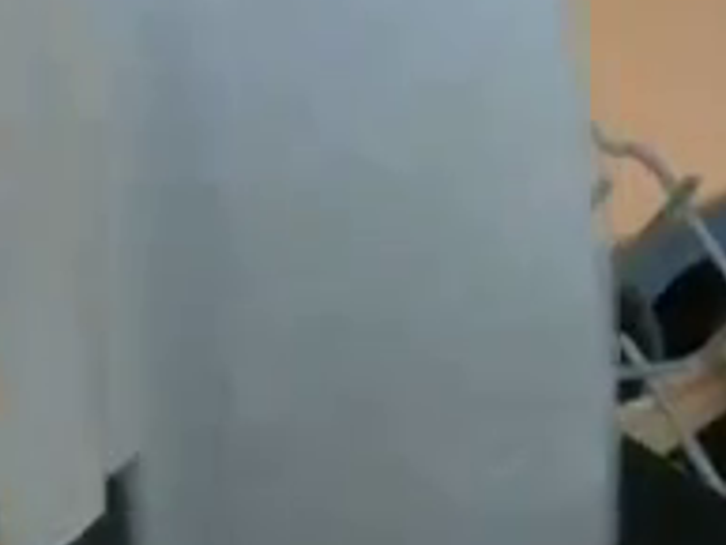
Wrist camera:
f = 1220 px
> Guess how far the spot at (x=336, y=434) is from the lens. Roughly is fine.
That's 6 cm.
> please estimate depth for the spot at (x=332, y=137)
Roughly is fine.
I'd estimate 6 cm.
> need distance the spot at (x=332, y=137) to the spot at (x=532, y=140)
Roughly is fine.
approx 1 cm
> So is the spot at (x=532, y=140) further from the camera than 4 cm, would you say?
yes
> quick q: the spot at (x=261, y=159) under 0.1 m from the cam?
yes
